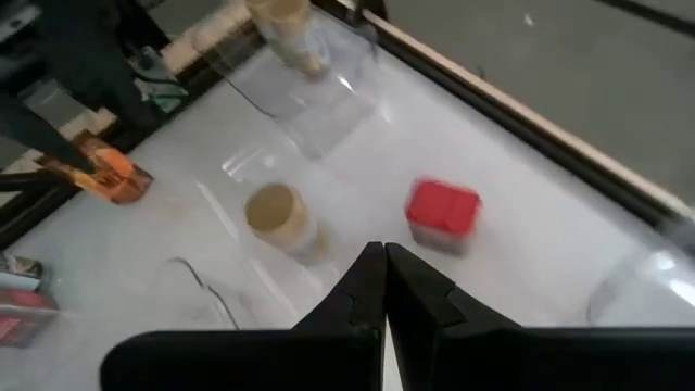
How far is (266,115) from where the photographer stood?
55.8 cm

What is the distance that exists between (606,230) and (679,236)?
0.196 ft

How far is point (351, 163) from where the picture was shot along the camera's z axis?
0.482 m

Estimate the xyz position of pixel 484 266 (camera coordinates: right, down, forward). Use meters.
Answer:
(0.143, 0.076, 0.384)

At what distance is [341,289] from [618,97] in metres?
1.730

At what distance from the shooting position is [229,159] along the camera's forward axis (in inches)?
21.21

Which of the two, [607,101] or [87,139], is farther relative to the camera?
[607,101]

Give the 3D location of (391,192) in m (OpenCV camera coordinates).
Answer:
(0.048, -0.006, 0.449)

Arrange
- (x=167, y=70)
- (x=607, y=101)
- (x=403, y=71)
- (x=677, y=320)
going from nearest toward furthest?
1. (x=677, y=320)
2. (x=403, y=71)
3. (x=167, y=70)
4. (x=607, y=101)

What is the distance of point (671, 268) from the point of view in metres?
0.339

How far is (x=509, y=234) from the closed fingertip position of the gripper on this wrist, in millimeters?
327

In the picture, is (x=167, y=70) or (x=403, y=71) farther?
(x=167, y=70)

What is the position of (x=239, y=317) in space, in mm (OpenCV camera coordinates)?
(-139, 146, 426)

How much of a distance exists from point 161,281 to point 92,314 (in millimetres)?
108

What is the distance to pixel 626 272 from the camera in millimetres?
348

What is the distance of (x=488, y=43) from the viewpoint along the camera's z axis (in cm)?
167.6

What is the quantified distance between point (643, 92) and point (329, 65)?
4.693 feet

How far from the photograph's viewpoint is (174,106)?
23.54 inches

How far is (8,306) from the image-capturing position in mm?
445

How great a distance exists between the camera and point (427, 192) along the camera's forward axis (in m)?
0.346

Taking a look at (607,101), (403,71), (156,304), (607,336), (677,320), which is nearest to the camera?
(607,336)

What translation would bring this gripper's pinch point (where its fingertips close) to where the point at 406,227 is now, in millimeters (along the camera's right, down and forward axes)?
(53, 18, 315)

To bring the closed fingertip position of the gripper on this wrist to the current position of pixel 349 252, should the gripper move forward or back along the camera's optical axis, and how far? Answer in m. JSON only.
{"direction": "forward", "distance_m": 0.320}

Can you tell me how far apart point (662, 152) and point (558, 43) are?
64.5cm

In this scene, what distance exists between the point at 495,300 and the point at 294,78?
44.2 centimetres

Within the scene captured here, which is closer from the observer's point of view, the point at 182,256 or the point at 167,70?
the point at 182,256

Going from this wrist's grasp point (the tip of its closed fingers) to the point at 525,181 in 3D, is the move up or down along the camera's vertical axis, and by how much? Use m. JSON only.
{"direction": "up", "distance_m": 0.036}
